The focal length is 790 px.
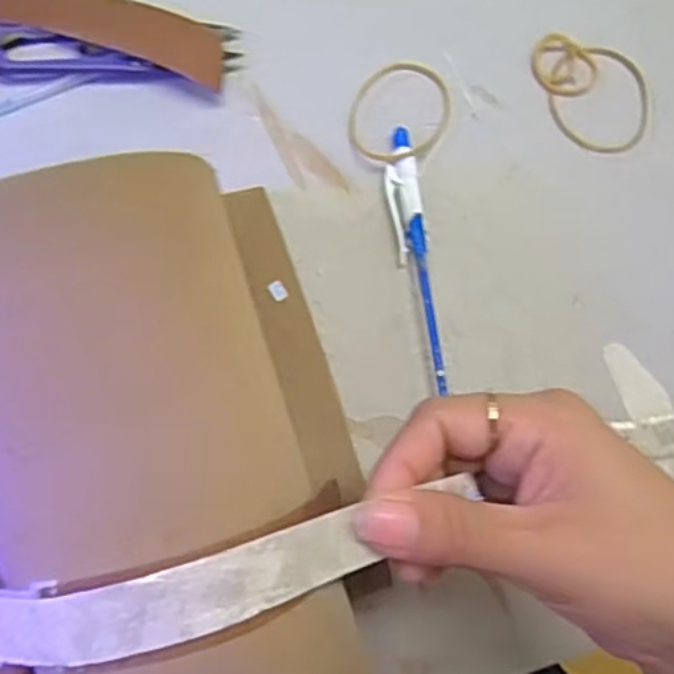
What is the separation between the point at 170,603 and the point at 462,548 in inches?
3.34

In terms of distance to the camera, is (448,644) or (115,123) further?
(448,644)

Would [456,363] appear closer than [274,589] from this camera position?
No

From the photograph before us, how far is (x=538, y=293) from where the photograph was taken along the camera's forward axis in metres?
0.351

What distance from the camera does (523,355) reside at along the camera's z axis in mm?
349

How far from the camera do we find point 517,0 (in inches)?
13.58

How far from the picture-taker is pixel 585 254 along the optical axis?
1.165 ft

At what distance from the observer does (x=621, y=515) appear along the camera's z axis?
23.1 centimetres

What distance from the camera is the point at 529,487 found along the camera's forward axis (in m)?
0.246

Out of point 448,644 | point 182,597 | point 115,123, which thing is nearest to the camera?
point 182,597

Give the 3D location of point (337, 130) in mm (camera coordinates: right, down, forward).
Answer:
(0, -88, 334)

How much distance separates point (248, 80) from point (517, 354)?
164mm

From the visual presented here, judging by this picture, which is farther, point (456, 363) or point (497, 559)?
point (456, 363)

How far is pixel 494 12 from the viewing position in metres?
0.344

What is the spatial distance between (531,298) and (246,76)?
0.509 feet

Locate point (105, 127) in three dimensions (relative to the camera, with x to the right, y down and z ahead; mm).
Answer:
(-94, -85, 316)

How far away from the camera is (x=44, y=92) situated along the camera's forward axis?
0.313m

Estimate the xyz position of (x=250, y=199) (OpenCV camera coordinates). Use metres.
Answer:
(-0.034, -0.055, 0.315)

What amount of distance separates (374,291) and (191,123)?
103 mm

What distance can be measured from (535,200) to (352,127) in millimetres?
86

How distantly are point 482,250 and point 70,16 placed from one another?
0.196m

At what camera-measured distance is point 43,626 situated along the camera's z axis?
204 millimetres

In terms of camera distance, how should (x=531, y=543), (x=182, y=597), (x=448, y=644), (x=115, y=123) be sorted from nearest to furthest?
(x=182, y=597), (x=531, y=543), (x=115, y=123), (x=448, y=644)
